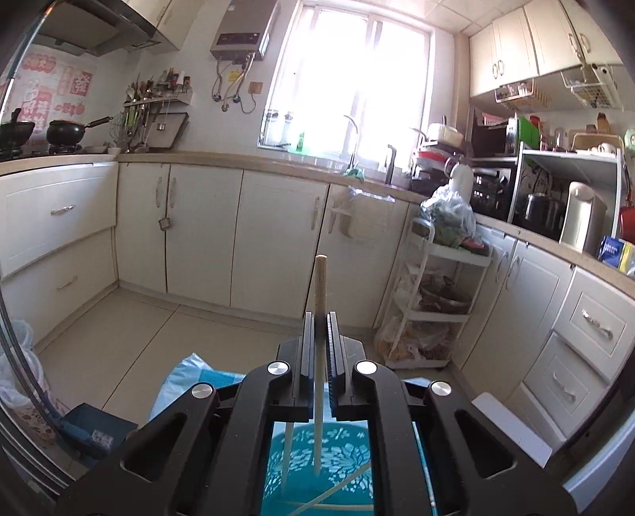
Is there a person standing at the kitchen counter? No, nobody is there.
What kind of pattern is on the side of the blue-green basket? A leafy cut-out pattern
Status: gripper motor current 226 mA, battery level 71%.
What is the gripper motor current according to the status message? The gripper motor current is 226 mA.
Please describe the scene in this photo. A gripper is holding a wooden stick over a blue-green basket in a kitchen with a pale tiled floor. White cabinets run around the room under a beige counter, with a bright window above the sink area. Pans sit on the left, and a white shelf trolley and various kitchen items are on the right.
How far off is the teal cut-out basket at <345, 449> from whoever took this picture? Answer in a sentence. The depth is 160 mm.
